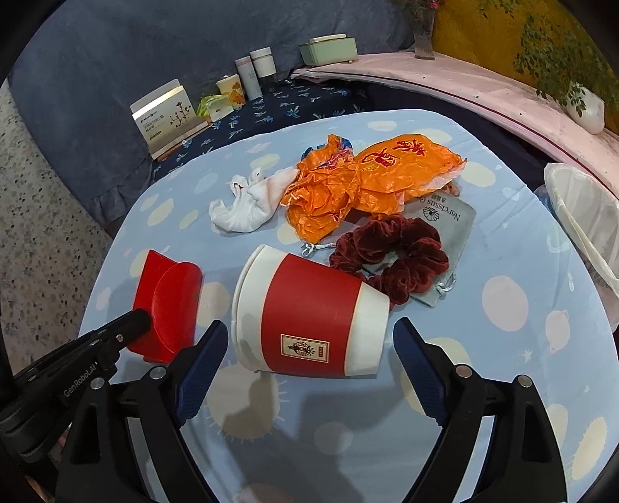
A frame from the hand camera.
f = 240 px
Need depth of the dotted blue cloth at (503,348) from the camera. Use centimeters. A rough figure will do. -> 12
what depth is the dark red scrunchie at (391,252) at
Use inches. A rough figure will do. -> 7
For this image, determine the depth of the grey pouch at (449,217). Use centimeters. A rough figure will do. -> 17
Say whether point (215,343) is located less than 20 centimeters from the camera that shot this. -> Yep
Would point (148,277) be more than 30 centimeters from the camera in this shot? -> Nope
